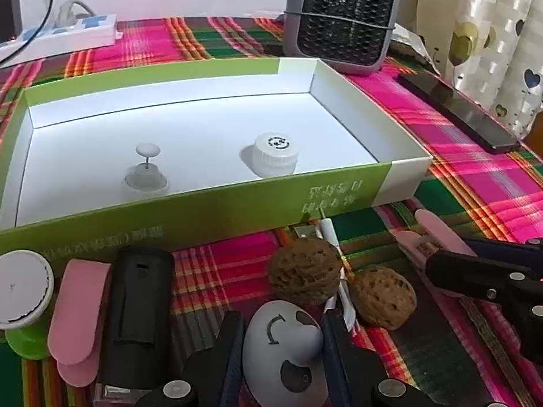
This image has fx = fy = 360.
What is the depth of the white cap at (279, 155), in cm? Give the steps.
Actual span ≈ 2.6 cm
Edge pixels: (252, 155), (297, 155)
Span in the image = 297 - 252 = 45 px
Distance from the camera = focal length * actual span / span in the image = 360 * 2.6 / 45 = 20.8 cm
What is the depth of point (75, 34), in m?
0.32
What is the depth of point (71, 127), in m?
0.22
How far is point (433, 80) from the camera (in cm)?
41.0
